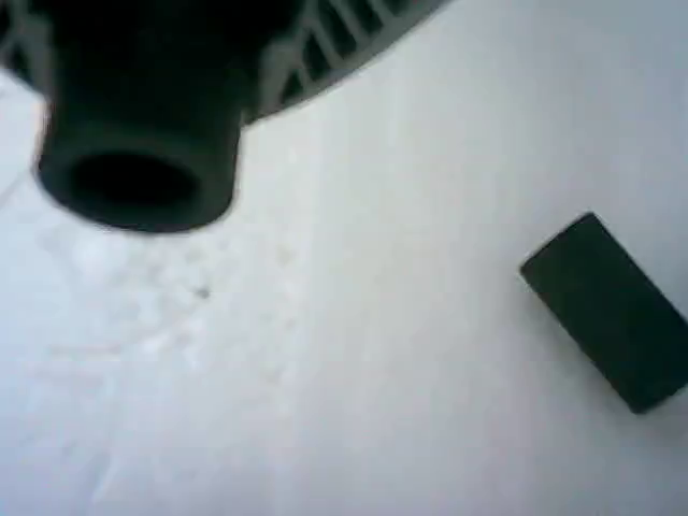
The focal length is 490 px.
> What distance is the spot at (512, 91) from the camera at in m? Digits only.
0.197
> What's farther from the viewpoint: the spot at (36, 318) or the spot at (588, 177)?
spot at (36, 318)
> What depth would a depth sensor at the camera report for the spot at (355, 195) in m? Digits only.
0.213
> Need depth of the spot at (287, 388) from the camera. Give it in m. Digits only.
0.248
